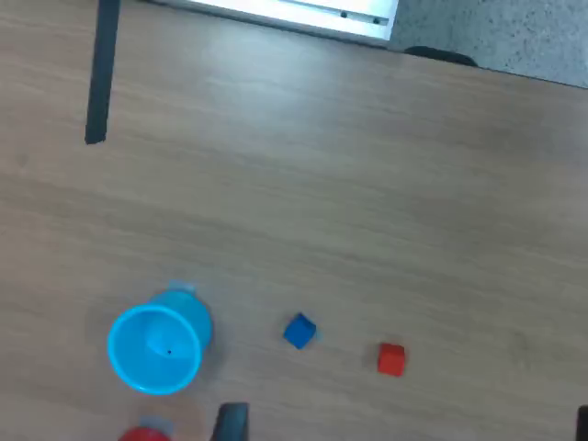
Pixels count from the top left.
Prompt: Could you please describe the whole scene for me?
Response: The photo looks down on a light wood-grain tabletop with a bright blue cup, two small cubes and part of a rounded red object at the bottom edge. A dark strip lies at the upper left, and a silvery metal piece sits at the top edge. A speckled grey surface shows beyond the table at the upper right.

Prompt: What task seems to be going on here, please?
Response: Possibly picking up and sorting small objects

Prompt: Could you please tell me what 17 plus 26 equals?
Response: 17 plus 26 equals 43.

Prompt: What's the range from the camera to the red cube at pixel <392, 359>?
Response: 0.602m

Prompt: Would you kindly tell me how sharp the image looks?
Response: Slightly soft and blurry

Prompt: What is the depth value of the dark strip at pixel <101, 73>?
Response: 0.605m

